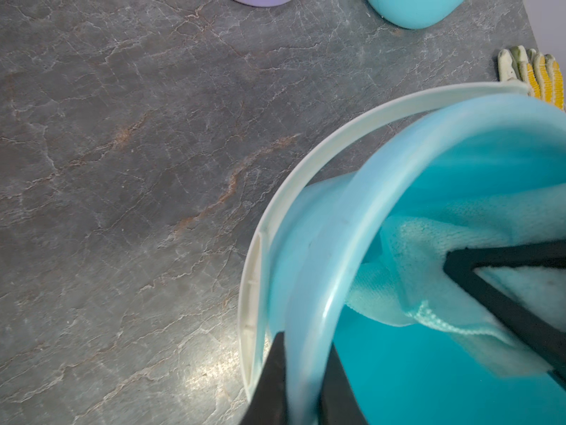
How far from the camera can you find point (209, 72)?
0.885 feet

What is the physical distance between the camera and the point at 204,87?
267mm

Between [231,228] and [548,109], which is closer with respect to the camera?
[548,109]

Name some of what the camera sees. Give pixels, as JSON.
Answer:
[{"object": "cloth", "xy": [431, 257]}]

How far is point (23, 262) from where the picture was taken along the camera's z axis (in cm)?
22.2

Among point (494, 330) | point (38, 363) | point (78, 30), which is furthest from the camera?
point (78, 30)

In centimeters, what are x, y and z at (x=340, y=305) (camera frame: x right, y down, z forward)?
(1.6, 2.4, 6.6)

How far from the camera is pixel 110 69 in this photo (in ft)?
0.814

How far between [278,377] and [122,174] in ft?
0.809

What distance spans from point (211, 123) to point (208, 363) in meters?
0.236

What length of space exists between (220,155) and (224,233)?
0.080 meters

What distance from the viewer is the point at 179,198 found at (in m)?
0.253

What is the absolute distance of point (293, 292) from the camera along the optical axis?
0.078m

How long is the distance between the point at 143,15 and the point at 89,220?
0.681 ft

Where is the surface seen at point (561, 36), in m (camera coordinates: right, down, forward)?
(0.491, -0.290, 0.390)

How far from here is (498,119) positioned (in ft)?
0.252

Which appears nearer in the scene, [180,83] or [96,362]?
[96,362]

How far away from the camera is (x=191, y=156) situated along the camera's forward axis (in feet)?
0.849
